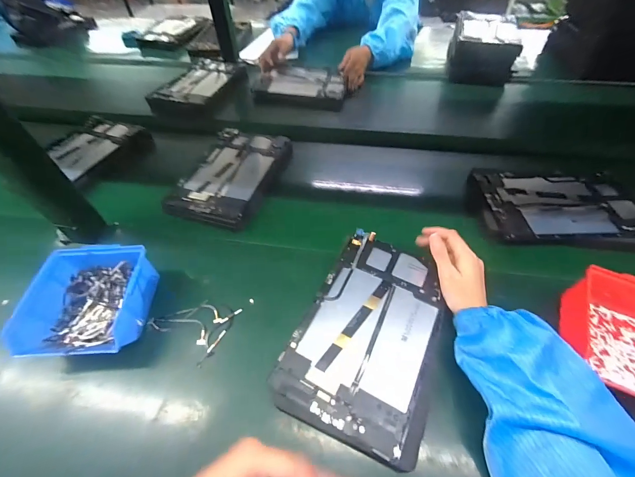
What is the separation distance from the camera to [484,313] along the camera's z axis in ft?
1.110

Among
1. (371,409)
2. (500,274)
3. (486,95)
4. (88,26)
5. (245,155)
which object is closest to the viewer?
(371,409)

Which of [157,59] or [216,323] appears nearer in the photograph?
[216,323]

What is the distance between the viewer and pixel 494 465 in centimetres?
28.4

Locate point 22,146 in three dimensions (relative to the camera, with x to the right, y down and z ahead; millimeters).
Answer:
(-366, -115, 368)

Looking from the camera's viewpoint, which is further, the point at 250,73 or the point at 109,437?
the point at 250,73

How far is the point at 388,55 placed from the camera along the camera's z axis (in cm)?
80.7

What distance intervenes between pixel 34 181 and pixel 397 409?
1.723 feet

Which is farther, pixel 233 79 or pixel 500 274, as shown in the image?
pixel 233 79

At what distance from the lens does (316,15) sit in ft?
3.077

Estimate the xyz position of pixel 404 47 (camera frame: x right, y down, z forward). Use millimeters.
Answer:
(245, -537, 835)

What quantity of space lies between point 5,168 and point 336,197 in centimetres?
45.1

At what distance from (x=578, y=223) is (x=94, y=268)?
0.716m

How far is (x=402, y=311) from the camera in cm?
37.8

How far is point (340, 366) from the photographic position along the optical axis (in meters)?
0.336

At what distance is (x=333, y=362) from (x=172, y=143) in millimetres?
653

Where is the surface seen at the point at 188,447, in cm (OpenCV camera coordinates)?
(-13.4, 21.8, 30.9)

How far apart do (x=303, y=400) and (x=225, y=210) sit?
0.319 metres

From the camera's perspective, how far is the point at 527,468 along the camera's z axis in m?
0.269

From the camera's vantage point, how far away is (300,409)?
1.010 feet

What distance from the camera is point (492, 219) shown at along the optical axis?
0.470 metres

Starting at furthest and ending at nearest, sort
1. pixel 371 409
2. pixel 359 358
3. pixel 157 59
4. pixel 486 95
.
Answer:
pixel 157 59 > pixel 486 95 > pixel 359 358 > pixel 371 409

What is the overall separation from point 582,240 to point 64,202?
760 mm
